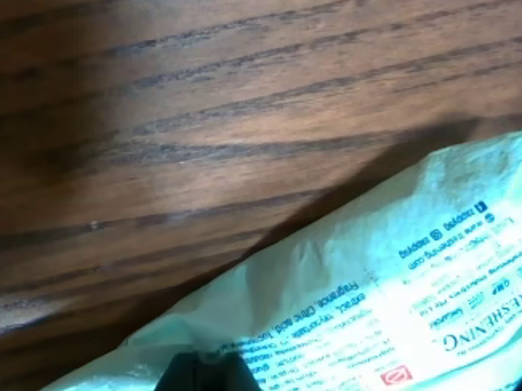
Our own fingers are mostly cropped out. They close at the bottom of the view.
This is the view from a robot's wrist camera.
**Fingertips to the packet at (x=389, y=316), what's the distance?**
Roughly 3.6 centimetres.

